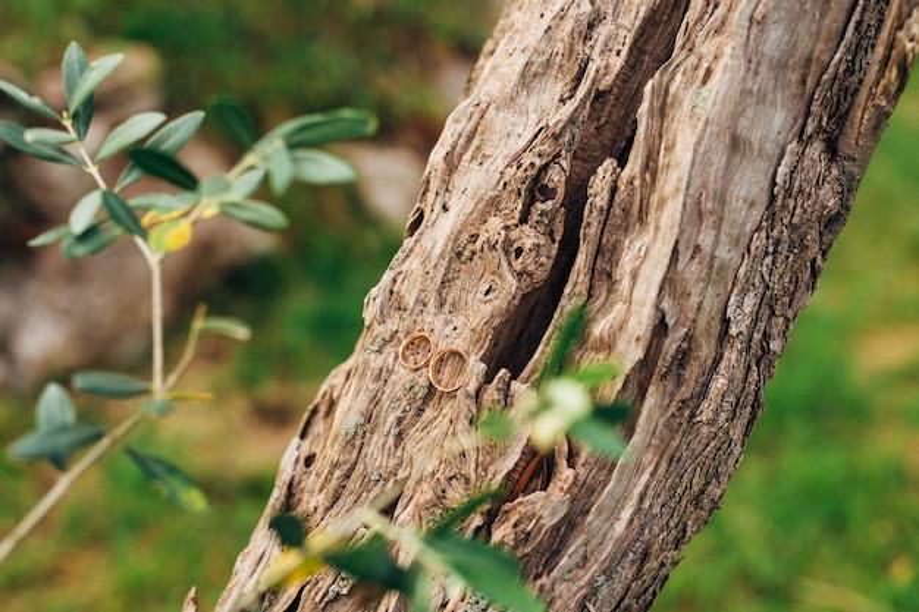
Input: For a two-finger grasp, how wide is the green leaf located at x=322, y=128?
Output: 1.4cm
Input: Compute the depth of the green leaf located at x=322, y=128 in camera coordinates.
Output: 69.9cm
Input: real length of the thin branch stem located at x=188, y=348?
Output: 4.7cm
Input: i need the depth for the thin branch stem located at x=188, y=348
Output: 75.7cm
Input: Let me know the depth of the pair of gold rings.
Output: 78.8cm
